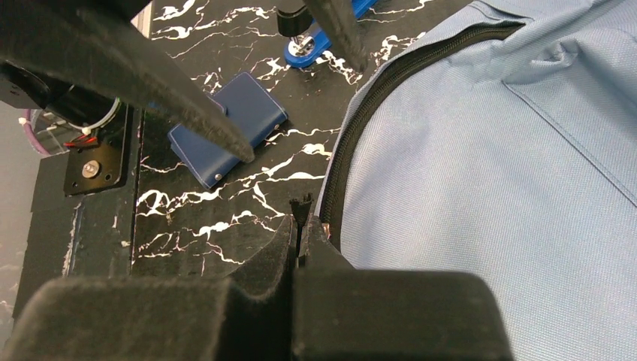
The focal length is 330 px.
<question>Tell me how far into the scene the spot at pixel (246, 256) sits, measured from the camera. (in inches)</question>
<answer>approx. 11.2 inches</answer>
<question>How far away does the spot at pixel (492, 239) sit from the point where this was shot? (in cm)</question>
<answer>approx. 18.5 centimeters</answer>
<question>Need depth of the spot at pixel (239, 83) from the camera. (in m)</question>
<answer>approx. 0.326 meters</answer>
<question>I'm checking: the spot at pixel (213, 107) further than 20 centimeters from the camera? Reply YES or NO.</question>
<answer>NO</answer>
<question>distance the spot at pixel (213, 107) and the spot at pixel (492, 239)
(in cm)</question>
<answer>approx. 16.4 centimeters</answer>
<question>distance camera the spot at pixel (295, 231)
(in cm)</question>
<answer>approx. 11.9 centimeters</answer>
